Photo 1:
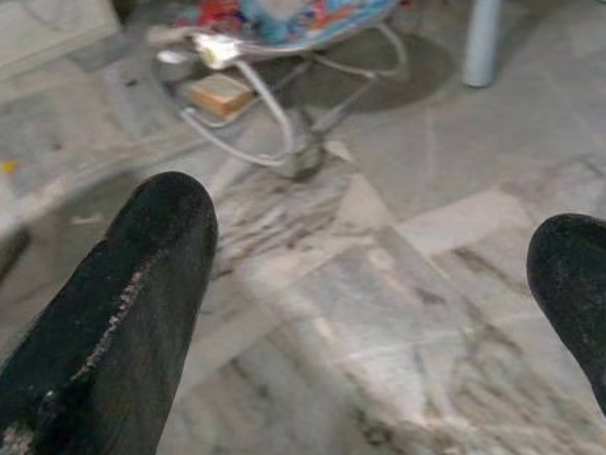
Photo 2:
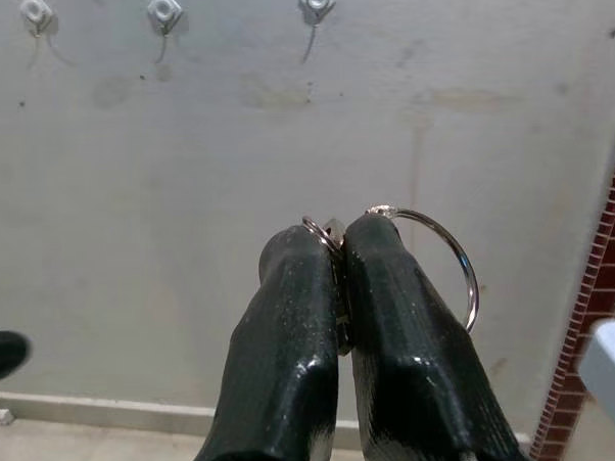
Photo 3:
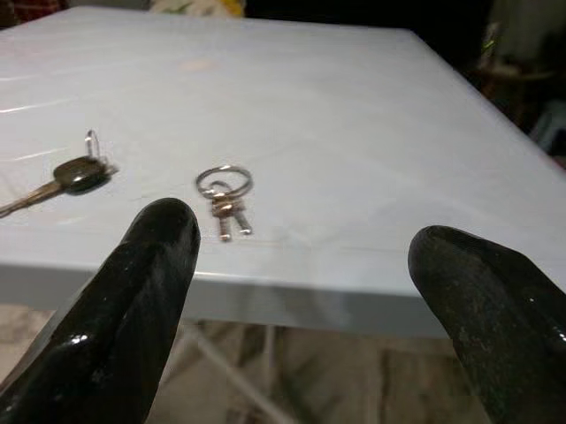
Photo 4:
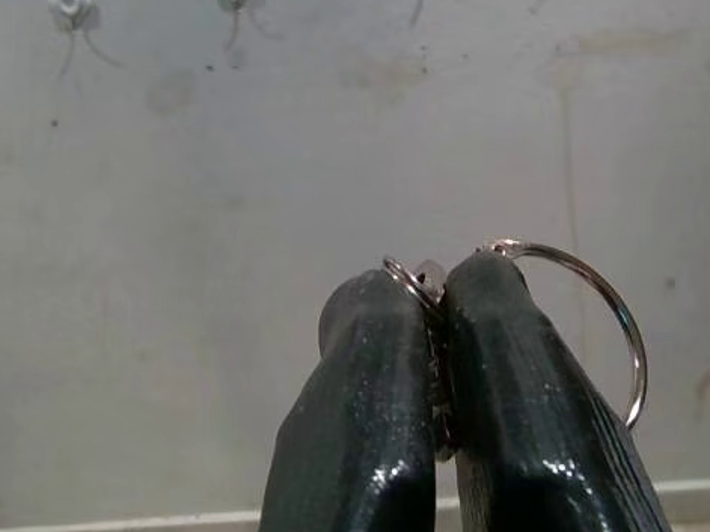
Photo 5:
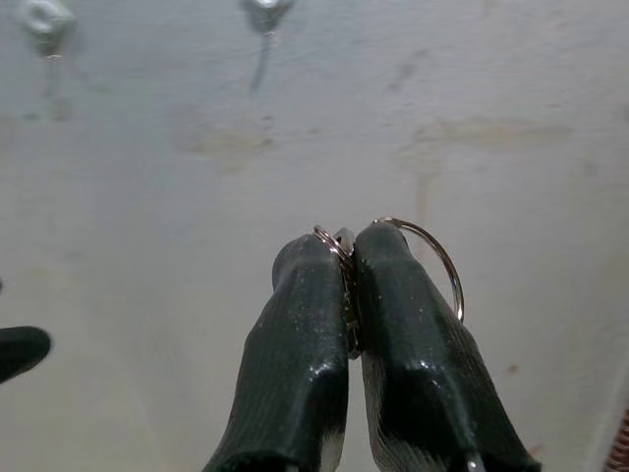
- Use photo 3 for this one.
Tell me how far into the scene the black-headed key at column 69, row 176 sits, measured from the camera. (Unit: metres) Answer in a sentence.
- The depth of the black-headed key at column 69, row 176 is 0.267 m.
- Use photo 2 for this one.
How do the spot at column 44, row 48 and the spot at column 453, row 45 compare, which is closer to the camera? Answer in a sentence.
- Of the spot at column 44, row 48 and the spot at column 453, row 45, nearest the camera position is the spot at column 453, row 45.
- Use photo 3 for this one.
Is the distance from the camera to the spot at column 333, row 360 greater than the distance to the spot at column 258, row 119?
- yes
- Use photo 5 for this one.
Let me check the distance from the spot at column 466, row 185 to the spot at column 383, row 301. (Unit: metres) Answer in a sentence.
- The direct distance between the spot at column 466, row 185 and the spot at column 383, row 301 works out to 0.426 m.
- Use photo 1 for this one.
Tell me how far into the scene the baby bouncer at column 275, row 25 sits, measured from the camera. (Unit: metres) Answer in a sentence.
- The baby bouncer at column 275, row 25 lies at roughly 1.379 m from the camera.
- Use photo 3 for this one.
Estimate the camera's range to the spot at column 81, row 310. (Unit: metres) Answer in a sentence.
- The distance from the camera to the spot at column 81, row 310 is 0.059 m.
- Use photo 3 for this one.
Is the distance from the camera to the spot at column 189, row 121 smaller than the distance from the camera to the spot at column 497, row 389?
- no
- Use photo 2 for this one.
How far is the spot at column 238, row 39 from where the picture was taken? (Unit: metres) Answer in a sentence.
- The camera sees the spot at column 238, row 39 at a depth of 0.658 m.
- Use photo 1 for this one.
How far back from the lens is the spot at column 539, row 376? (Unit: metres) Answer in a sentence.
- The spot at column 539, row 376 lies at roughly 0.896 m from the camera.
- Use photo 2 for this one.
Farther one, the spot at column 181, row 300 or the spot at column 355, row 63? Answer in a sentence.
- As for the spot at column 181, row 300 and the spot at column 355, row 63, the farther away is the spot at column 181, row 300.
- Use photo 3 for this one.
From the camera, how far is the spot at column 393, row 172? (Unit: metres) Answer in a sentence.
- Looking through the camera, the spot at column 393, row 172 is about 0.298 m away.
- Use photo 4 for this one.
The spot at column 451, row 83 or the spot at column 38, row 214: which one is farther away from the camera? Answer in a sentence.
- Checking the spot at column 451, row 83 against the spot at column 38, row 214, the farther from the camera turns out to be the spot at column 38, row 214.
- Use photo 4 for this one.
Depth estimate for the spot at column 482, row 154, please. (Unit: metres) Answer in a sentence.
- The depth of the spot at column 482, row 154 is 0.833 m.
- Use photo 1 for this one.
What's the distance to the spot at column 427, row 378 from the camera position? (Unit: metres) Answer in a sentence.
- The spot at column 427, row 378 sits 0.916 m from the camera.
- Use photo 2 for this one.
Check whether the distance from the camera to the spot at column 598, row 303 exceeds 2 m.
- no
